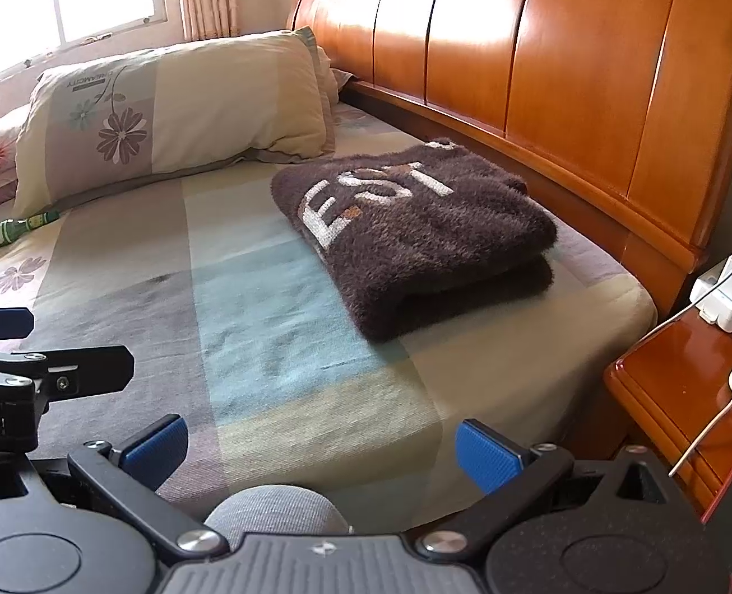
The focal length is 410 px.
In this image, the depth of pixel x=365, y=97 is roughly 103 cm.
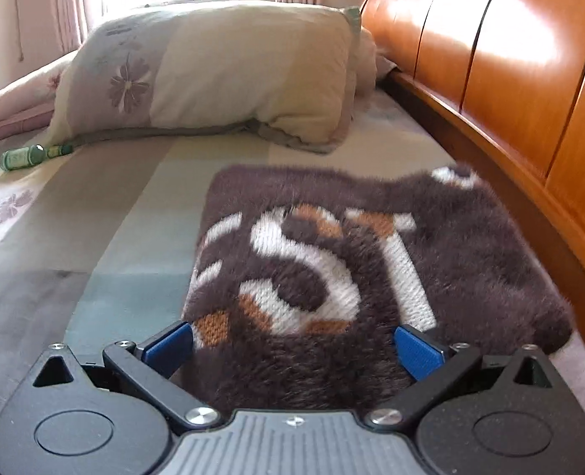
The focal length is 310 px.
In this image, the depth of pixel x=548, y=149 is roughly 28 cm.
